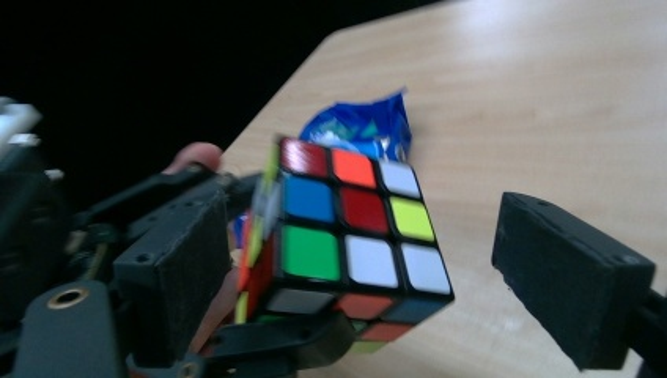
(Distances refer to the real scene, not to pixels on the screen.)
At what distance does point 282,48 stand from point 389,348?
1.159m

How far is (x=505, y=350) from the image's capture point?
0.588ft

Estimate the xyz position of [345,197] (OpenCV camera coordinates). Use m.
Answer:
(0.004, 0.003, 0.116)

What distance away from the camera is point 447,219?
25.2 cm

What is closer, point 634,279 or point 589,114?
point 634,279

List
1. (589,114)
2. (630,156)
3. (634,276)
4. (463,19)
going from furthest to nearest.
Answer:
1. (463,19)
2. (589,114)
3. (630,156)
4. (634,276)

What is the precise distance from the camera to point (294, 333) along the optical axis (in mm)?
99

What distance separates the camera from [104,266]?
13.1 cm

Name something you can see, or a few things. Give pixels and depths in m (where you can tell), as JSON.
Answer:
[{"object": "cube", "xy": [354, 237]}, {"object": "packet", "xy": [362, 125], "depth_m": 0.359}]

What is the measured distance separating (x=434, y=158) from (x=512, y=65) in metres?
0.128

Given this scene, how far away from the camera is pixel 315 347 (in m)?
0.096

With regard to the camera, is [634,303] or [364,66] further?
[364,66]

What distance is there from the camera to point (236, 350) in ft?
0.329

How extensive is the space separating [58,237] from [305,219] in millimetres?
98

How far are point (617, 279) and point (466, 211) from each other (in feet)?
0.627

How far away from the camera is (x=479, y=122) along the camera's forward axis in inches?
11.86

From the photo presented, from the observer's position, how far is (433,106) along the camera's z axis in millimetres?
349

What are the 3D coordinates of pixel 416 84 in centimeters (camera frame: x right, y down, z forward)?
(9.6, -12.0, 39.4)
